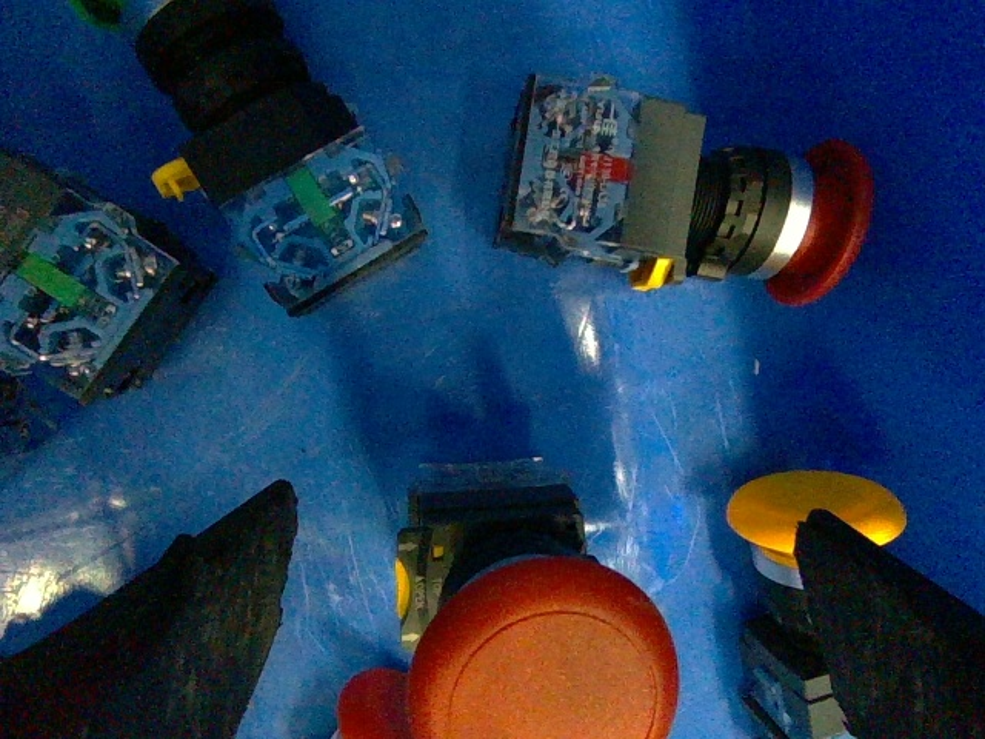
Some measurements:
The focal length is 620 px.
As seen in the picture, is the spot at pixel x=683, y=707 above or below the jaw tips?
below
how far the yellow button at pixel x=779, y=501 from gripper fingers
around 76 mm
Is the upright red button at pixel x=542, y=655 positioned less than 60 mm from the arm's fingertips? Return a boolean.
true
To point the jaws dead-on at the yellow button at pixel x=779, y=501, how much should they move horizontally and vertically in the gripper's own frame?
60 mm right; 30 mm down
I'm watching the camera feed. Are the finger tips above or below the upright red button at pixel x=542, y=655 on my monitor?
above
